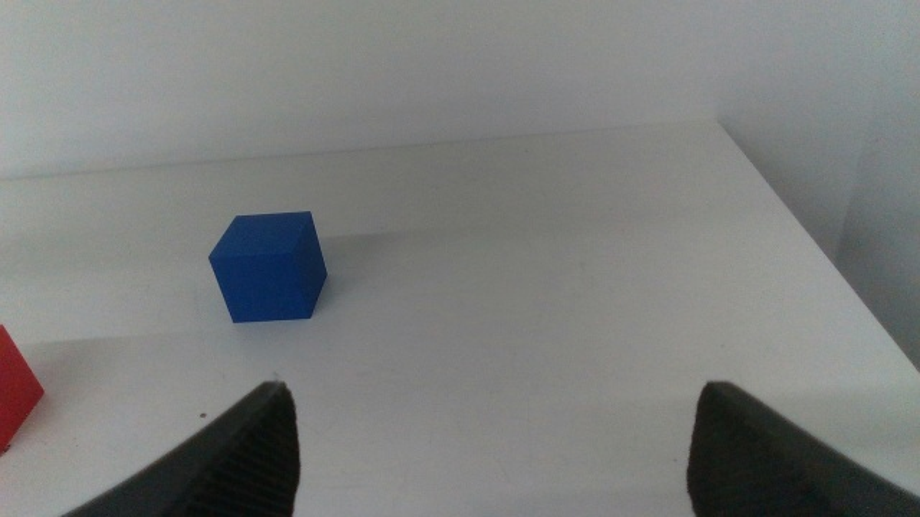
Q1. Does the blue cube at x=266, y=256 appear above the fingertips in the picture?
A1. yes

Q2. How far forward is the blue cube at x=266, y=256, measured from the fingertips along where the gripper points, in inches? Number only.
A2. 10.4

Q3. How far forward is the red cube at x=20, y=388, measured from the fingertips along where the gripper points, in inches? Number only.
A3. 8.3

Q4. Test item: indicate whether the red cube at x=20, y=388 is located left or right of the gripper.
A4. left

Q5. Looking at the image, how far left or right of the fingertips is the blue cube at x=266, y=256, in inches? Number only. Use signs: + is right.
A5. -4.9

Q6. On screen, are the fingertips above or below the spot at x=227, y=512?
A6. above

